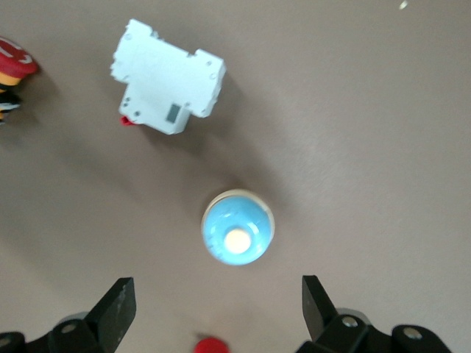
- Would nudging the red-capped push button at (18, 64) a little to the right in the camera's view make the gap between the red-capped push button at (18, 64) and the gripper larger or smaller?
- smaller
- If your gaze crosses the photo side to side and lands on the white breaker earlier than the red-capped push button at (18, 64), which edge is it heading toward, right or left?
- left
